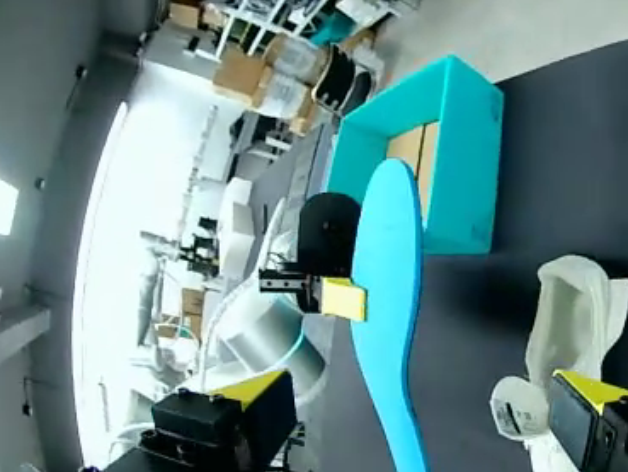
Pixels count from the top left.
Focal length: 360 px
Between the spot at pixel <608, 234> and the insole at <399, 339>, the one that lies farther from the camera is the spot at pixel <608, 234>.
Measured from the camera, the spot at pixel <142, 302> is 1475 millimetres away.
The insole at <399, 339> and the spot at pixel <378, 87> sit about 2974 millimetres from each other.
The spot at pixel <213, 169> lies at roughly 4653 millimetres from the camera.
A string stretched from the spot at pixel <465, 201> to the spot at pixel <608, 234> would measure 210 millimetres.
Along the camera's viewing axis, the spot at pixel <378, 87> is 2822 millimetres out.
